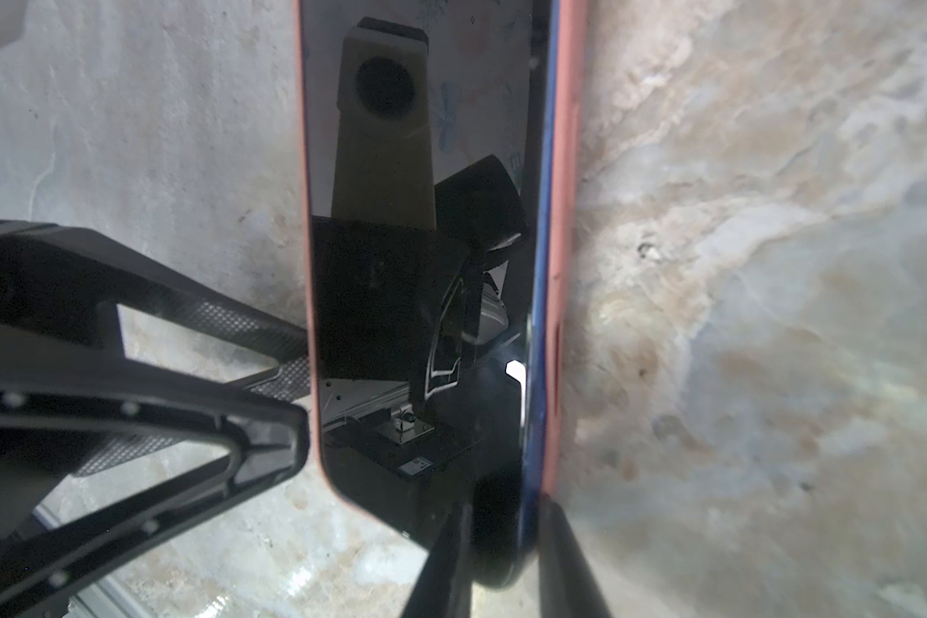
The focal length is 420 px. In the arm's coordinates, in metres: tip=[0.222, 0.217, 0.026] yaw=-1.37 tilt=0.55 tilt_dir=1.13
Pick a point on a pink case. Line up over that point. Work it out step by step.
Pink case: at (570, 104)
Spot straight below the gripper: (506, 518)
Gap right in the picture ~ 0.012 m
Gap up in the picture ~ 0.085 m
Picture right, in the arm's axes = (cos(yaw), sin(yaw)) = (cos(-1.37), sin(-1.37)) = (0.199, -0.980)
Picture up, in the arm's axes = (-sin(yaw), cos(yaw)) = (0.980, 0.199)
Move = gap right * picture right + gap up * picture up = 0.012 * (0.199, -0.980) + 0.085 * (0.980, 0.199) = (0.086, 0.005) m
Target = tip + move = (0.222, 0.217) + (0.086, 0.005) = (0.308, 0.222) m
Distance to move = sqrt(0.086**2 + 0.005**2) = 0.086 m
Lined up to begin with (within 0.02 m)? 0.086 >= 0.02, so no
